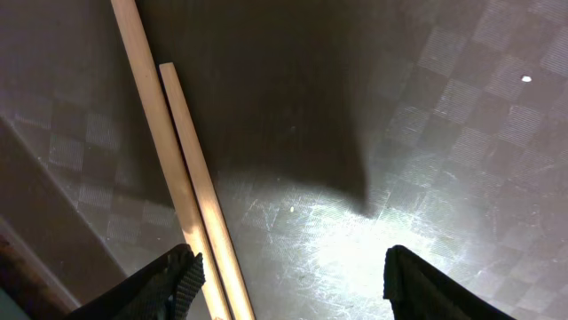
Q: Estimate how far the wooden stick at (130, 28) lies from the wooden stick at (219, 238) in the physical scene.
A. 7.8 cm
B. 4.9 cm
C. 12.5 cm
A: A
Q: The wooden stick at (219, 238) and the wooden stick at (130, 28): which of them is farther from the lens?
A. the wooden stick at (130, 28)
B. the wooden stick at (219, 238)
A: B
